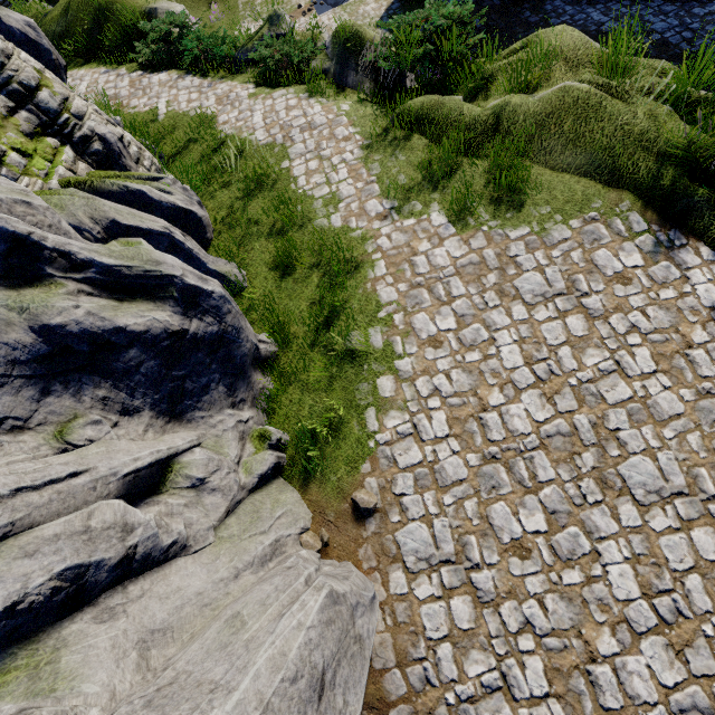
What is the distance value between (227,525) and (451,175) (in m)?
6.58

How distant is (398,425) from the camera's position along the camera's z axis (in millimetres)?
4863

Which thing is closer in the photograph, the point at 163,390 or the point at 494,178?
the point at 163,390

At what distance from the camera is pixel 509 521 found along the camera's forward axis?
4.31 metres

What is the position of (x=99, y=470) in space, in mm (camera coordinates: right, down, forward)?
(-2110, 929, 2930)

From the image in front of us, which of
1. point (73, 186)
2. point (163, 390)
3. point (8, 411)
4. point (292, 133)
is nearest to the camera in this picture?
point (8, 411)

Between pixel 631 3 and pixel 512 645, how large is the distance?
17.8 metres

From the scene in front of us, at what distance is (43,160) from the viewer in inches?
222

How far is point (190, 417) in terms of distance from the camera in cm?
405

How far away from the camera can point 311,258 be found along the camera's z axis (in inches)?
255

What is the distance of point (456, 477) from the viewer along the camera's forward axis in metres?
4.55

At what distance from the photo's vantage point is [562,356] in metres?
4.86

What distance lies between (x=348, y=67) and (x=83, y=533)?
11.7 meters

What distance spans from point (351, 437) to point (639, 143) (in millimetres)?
6226

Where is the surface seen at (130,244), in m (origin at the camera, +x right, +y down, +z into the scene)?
(-3.24, -1.61, 5.09)

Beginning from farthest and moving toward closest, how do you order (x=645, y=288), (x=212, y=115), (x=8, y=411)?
(x=212, y=115), (x=645, y=288), (x=8, y=411)

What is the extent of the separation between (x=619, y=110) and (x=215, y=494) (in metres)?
8.05

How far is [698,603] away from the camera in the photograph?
378 centimetres

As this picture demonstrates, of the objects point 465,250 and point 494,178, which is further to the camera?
point 494,178

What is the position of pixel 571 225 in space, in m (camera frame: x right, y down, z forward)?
(3.28, -2.03, 5.48)

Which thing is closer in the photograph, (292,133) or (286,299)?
(286,299)

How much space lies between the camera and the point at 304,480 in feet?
15.2

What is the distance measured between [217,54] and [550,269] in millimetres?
13244
